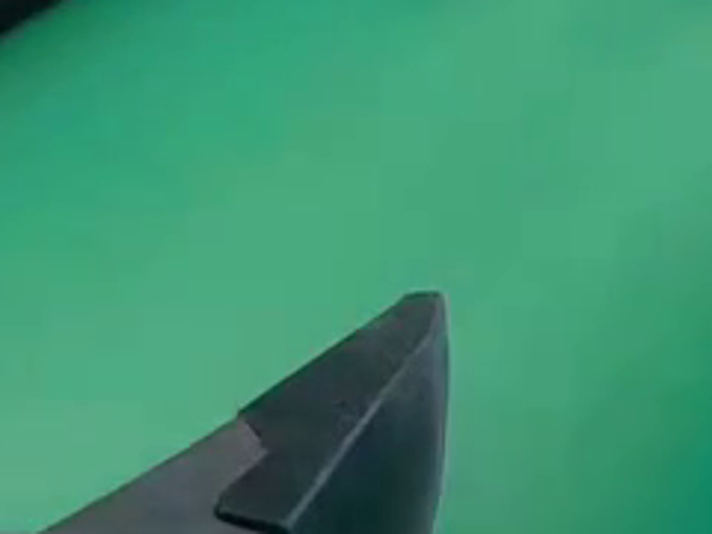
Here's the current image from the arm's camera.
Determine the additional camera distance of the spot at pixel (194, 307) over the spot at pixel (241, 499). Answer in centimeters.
18.6
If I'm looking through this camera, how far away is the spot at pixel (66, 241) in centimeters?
25.2
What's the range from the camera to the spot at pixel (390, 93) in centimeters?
28.4
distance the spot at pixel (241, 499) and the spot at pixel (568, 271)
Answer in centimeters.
21.8
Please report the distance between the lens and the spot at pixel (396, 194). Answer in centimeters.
27.3
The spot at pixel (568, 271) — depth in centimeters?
27.3
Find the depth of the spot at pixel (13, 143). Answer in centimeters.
25.9
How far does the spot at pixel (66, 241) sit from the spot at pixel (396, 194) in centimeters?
8.5
